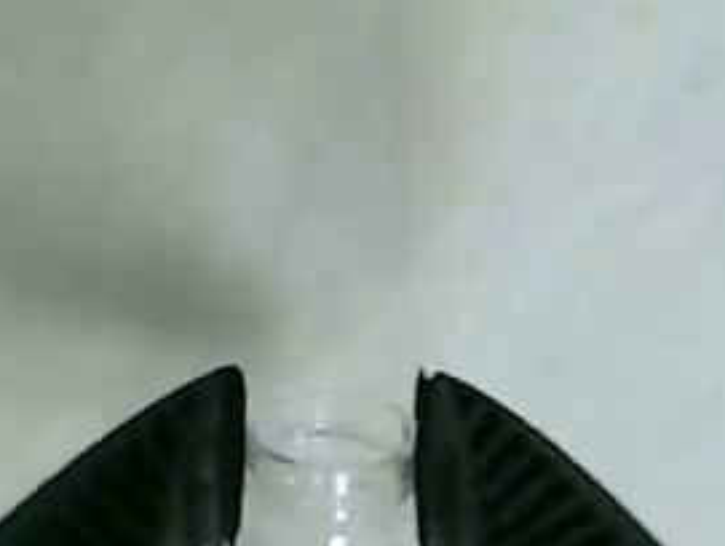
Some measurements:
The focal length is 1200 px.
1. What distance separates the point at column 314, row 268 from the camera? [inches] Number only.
6.0
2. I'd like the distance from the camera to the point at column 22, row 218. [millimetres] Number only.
140
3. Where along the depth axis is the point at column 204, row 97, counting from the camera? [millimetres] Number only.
142
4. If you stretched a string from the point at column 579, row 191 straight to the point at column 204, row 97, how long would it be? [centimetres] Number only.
5.1
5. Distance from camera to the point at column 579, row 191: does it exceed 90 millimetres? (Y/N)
Y
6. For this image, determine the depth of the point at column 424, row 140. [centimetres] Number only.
15.1
